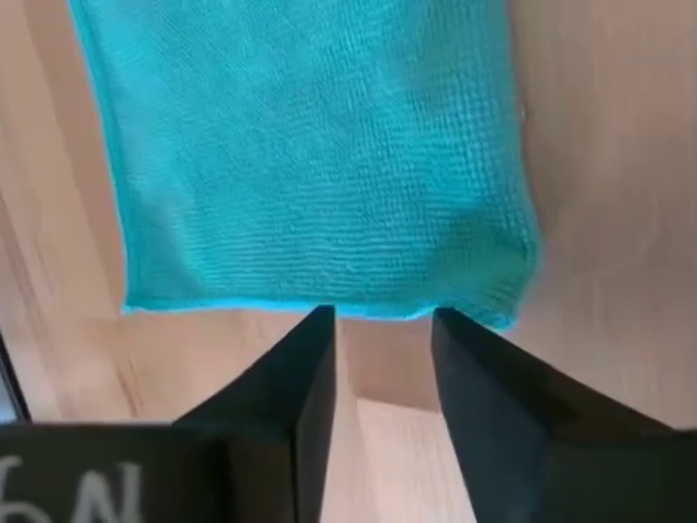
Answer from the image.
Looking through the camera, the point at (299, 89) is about 133 millimeters away.
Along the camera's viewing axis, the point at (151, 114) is 170 millimeters out.
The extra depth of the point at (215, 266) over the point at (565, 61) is 73 millimeters.
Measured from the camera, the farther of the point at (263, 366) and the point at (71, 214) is the point at (71, 214).
